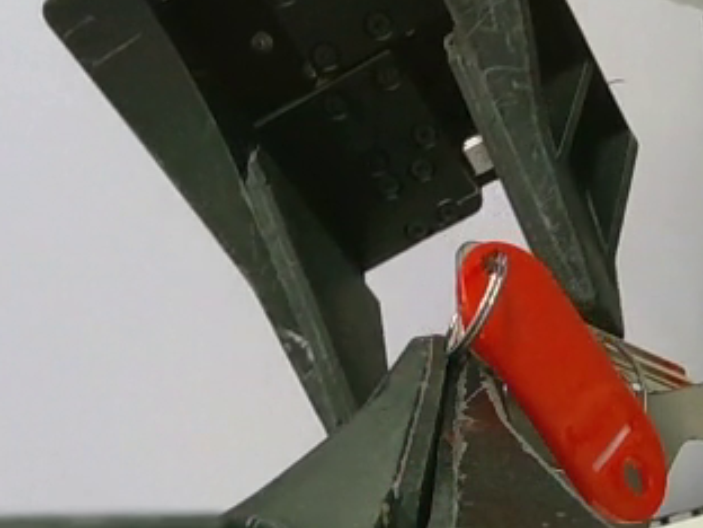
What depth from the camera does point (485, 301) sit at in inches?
5.12

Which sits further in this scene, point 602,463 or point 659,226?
point 659,226

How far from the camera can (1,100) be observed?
832 mm

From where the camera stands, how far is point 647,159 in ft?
2.350

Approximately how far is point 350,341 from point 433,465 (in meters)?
0.091

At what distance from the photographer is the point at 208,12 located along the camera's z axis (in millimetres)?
194

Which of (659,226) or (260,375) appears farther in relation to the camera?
(260,375)

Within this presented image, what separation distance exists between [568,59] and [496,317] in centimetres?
9.2

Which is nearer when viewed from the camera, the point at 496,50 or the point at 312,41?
the point at 496,50

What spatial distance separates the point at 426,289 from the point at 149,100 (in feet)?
2.030

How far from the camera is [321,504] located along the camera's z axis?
8.3cm

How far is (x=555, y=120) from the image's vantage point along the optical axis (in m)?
0.195

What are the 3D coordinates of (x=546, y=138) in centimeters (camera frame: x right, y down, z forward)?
(3.9, -2.5, 17.2)

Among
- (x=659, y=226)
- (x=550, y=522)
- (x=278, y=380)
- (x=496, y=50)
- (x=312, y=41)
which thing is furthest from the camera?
(x=278, y=380)

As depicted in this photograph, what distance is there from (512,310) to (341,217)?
8.2 centimetres

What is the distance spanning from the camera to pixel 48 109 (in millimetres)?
825

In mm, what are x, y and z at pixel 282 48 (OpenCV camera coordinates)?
(-14, -46, 194)

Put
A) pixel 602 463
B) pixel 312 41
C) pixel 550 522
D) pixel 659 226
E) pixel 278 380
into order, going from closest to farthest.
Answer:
pixel 550 522 → pixel 602 463 → pixel 312 41 → pixel 659 226 → pixel 278 380

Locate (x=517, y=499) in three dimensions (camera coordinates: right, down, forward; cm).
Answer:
(1.6, 2.2, 8.2)

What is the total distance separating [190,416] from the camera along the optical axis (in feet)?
2.884

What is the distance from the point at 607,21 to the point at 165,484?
604 mm

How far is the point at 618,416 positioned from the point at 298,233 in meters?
0.080

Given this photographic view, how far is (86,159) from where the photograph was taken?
32.66 inches
